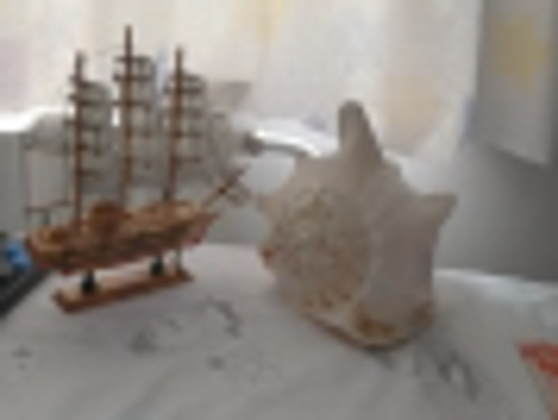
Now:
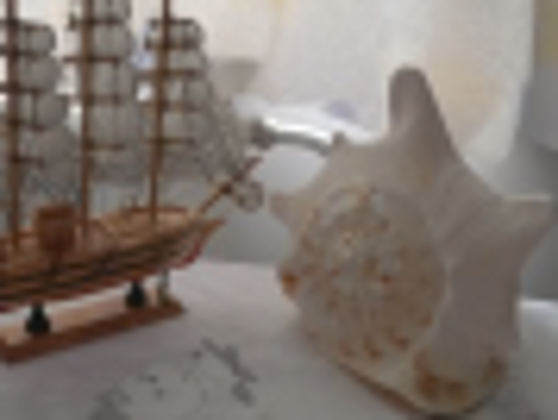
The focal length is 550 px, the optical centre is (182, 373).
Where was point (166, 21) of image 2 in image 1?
[178, 75]
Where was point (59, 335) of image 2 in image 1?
[105, 293]
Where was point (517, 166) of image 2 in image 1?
[460, 165]
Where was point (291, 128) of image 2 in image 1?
[276, 138]
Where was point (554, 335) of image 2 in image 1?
[484, 299]
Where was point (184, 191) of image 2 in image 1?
[192, 192]
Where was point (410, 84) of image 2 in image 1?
[351, 113]
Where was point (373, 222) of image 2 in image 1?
[322, 213]
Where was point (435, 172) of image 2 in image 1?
[368, 176]
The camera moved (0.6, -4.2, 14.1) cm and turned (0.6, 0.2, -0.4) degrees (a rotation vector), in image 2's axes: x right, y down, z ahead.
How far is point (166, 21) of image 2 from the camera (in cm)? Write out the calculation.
Same point in image 1: (178, 75)
Lens distortion: too large to triangulate
Depth by eye: about 25.9 cm
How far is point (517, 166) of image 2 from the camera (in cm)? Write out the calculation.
Same point in image 1: (460, 165)
Lens distortion: too large to triangulate
Depth by eye: about 58.7 cm
